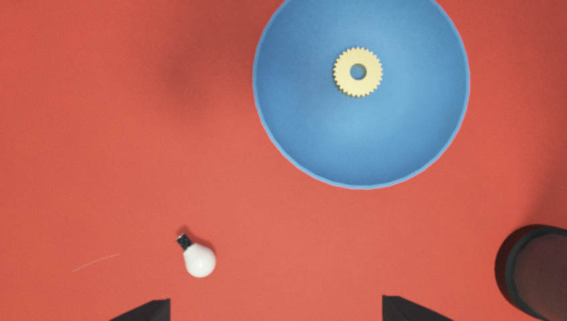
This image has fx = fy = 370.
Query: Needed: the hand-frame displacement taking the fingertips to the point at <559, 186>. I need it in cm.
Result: 28.6 cm to the right / 3.0 cm up / 24.2 cm forward
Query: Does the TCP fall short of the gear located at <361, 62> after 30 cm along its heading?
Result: no
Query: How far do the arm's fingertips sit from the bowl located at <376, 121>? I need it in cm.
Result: approx. 27.1 cm
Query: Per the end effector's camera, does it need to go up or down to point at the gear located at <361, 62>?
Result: up
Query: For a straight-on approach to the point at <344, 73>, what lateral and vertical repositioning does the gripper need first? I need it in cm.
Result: 6.5 cm to the right / 13.9 cm up
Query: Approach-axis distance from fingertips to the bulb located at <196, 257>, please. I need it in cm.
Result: approx. 20.9 cm
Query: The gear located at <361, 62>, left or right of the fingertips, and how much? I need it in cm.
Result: 8.1 cm to the right
